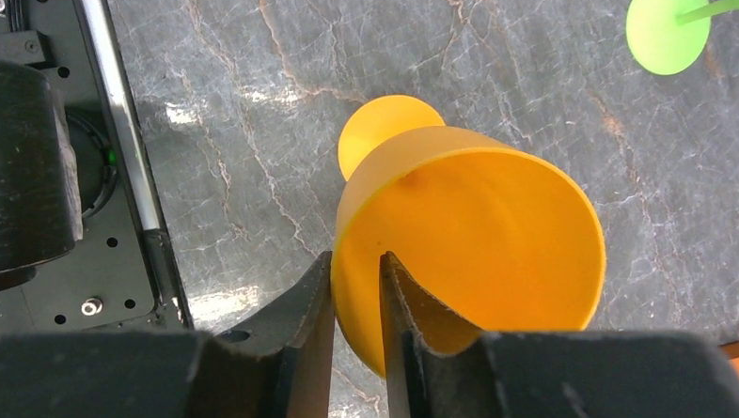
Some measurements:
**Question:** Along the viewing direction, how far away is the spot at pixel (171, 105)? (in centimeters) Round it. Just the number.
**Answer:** 25

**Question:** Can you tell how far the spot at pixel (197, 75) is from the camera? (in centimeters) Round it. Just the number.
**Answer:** 25

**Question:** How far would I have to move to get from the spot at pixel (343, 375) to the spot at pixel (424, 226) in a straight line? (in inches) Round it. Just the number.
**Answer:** 7

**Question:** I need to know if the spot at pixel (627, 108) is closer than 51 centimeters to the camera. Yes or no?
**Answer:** yes

